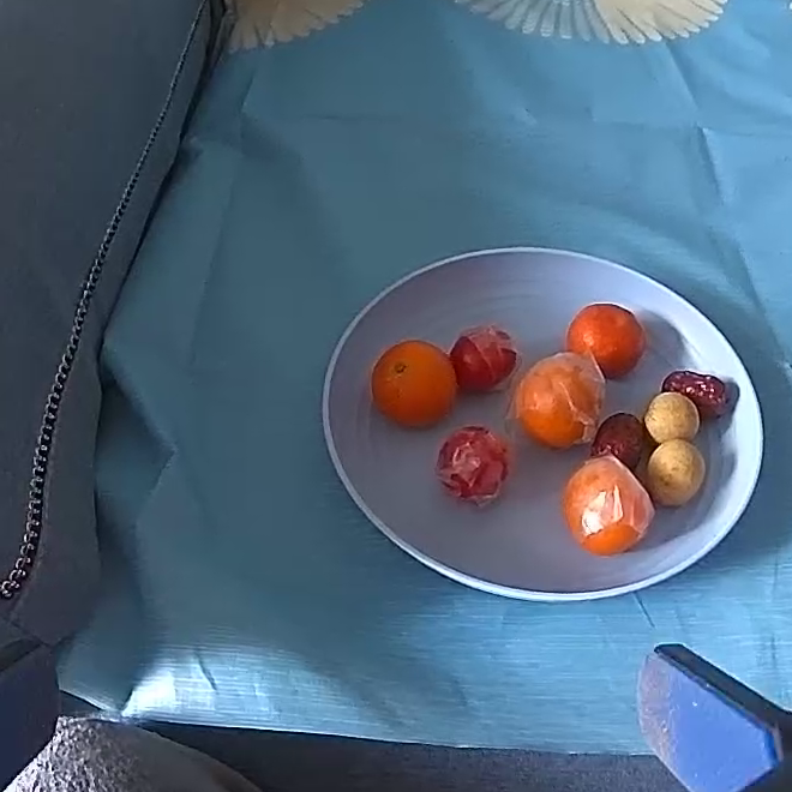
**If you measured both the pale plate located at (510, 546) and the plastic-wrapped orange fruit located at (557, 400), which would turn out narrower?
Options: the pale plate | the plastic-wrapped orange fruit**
the plastic-wrapped orange fruit

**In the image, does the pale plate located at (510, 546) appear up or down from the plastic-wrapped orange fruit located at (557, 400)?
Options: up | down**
down

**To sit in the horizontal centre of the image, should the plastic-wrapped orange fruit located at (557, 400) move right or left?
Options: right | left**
left

